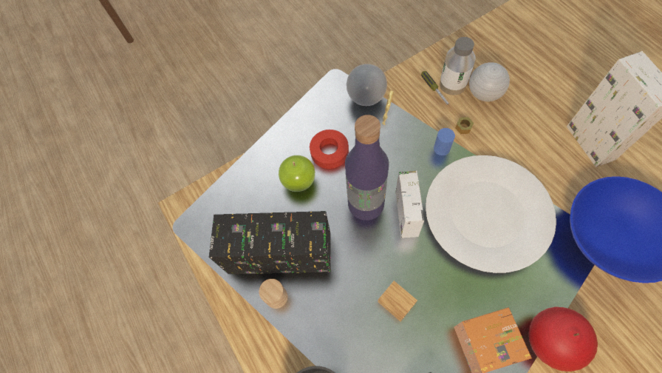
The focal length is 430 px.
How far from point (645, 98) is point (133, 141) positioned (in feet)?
4.808

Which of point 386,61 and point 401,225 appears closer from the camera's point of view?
point 401,225

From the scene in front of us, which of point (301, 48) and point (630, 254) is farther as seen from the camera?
point (301, 48)

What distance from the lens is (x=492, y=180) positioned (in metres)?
0.707

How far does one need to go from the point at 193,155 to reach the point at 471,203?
106.0 cm

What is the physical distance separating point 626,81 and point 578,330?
1.127 ft

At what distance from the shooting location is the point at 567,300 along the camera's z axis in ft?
2.051

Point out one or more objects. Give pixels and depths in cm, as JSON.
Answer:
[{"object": "box", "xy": [619, 109], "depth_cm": 62.3}, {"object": "bottle", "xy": [366, 170], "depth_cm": 55.7}, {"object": "plate", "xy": [490, 214], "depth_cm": 68.4}, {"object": "nut", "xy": [466, 122], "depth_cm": 75.7}]

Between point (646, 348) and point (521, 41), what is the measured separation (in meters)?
0.559

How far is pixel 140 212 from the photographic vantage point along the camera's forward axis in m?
1.404

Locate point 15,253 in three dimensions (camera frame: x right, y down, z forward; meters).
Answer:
(-1.001, 0.213, 1.371)

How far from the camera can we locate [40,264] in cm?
134.9

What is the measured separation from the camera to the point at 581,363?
535 mm

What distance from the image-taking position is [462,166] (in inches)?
28.02

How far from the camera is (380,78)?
739mm

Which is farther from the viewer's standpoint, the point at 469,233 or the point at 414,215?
the point at 469,233

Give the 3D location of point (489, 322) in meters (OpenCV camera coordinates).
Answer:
(0.208, 0.178, 0.566)

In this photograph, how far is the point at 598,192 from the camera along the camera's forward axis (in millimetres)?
664
